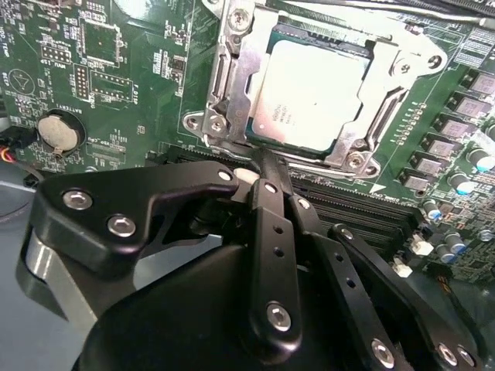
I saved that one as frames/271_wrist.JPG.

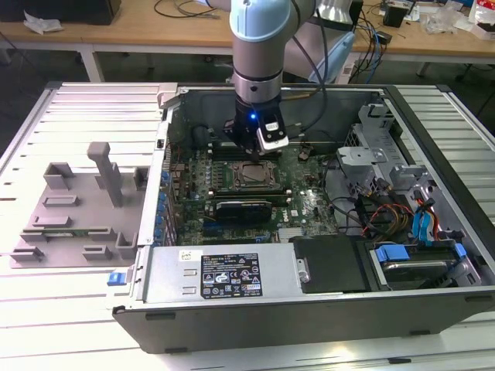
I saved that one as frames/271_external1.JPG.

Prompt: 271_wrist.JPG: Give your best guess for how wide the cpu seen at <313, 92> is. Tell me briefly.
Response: About 0.044 metres.

